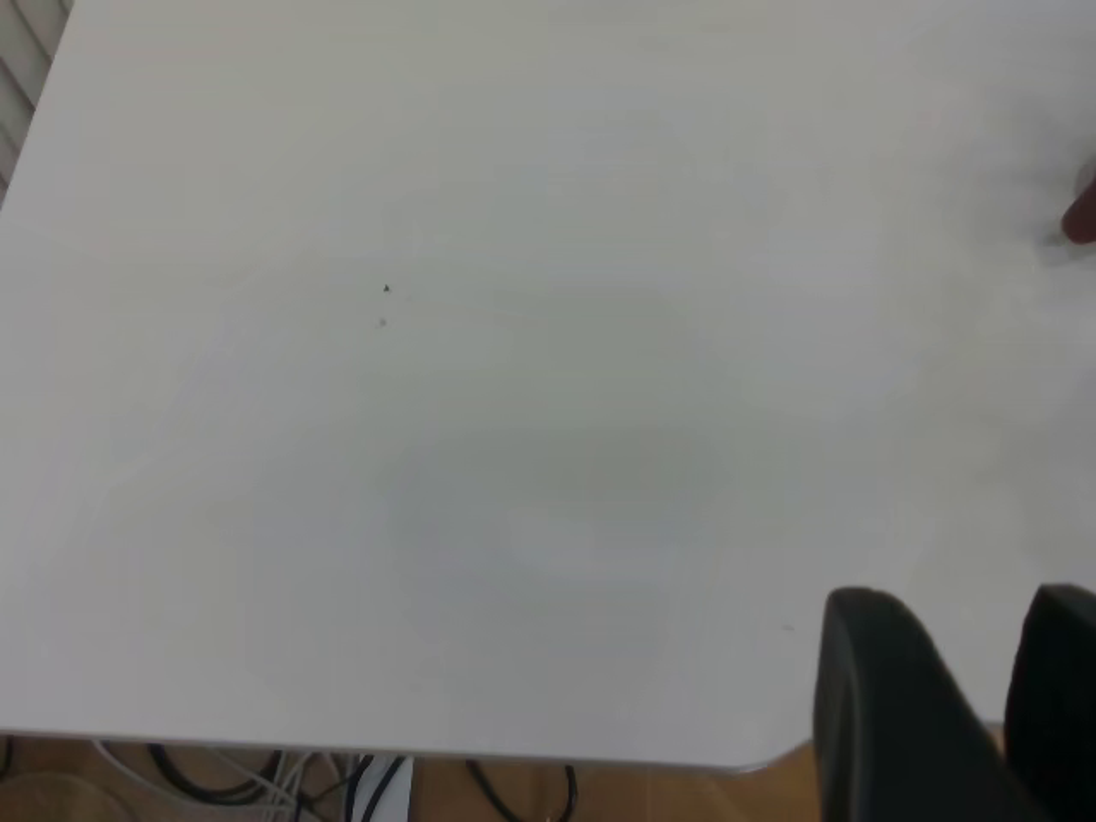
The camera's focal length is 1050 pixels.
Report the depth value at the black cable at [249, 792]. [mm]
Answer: 1122
